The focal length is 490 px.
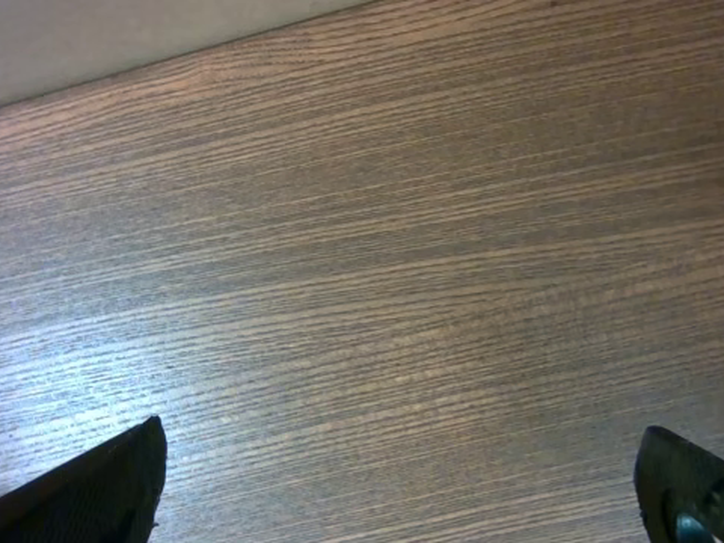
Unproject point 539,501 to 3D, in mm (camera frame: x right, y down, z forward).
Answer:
(69, 89, 184)

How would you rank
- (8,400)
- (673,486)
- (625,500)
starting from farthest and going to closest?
(8,400) → (625,500) → (673,486)

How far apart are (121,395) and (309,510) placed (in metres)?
0.091

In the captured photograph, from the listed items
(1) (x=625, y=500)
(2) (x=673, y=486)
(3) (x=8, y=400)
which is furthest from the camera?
(3) (x=8, y=400)

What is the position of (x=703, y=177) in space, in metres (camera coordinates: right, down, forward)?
(0.141, -0.039, 0.190)

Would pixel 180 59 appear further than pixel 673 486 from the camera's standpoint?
Yes

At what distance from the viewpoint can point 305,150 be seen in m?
0.212

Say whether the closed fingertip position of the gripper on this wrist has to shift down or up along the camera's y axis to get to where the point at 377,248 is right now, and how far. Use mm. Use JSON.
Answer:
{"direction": "up", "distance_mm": 44}

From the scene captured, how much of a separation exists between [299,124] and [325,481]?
148mm

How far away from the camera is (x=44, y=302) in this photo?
219mm

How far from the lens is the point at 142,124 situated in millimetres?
222

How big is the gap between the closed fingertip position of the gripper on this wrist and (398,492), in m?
0.110

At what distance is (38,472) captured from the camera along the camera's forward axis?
21.0cm

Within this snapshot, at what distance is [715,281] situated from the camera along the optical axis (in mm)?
185

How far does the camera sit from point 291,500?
0.196 meters

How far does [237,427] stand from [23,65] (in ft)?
0.598

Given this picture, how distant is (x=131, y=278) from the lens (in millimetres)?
215

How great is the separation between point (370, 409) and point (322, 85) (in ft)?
0.456

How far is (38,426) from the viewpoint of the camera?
213 millimetres

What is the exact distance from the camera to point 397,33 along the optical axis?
0.697ft

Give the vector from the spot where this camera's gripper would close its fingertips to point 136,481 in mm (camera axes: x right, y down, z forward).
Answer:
(-47, 2, -6)

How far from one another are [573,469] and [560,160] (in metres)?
0.124

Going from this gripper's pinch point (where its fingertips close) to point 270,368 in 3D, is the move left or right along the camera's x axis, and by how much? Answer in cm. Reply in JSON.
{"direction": "left", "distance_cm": 4.4}

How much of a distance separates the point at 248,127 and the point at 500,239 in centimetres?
11.8

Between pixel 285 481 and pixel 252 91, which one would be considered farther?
pixel 252 91

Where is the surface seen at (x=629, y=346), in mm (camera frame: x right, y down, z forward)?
(107, 30, 186)

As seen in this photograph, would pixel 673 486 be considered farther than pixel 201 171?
No
